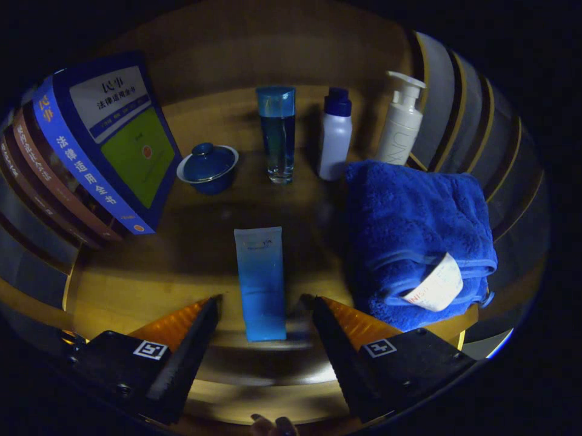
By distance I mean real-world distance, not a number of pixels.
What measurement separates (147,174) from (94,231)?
124 mm

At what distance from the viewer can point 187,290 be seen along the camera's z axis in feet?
0.535

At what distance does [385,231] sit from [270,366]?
0.154 meters

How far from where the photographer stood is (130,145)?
16.1 centimetres

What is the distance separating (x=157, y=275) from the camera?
171mm

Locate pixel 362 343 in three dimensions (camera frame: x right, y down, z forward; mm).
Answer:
(39, 71, 76)

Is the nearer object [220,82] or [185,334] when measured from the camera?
[185,334]

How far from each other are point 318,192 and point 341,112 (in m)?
0.119

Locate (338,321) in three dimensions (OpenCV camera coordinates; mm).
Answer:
(31, 72, 103)

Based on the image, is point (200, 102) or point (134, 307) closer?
point (134, 307)

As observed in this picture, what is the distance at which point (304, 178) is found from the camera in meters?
0.266

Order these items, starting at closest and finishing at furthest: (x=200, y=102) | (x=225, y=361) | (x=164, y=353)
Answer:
(x=164, y=353) → (x=225, y=361) → (x=200, y=102)

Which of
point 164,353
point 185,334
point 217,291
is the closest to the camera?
point 164,353

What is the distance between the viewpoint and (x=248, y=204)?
0.236 metres

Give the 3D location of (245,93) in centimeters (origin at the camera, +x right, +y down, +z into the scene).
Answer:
(-5.6, -20.4, 22.3)

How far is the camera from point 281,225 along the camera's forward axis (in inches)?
8.51

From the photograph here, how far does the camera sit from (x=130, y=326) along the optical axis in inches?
4.93

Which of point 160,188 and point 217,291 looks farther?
point 160,188

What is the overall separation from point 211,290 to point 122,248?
14.9cm

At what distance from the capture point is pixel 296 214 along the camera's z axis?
22.7 cm

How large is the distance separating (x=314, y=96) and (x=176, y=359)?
338 millimetres

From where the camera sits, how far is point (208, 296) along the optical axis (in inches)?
6.37

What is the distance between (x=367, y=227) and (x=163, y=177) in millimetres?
272
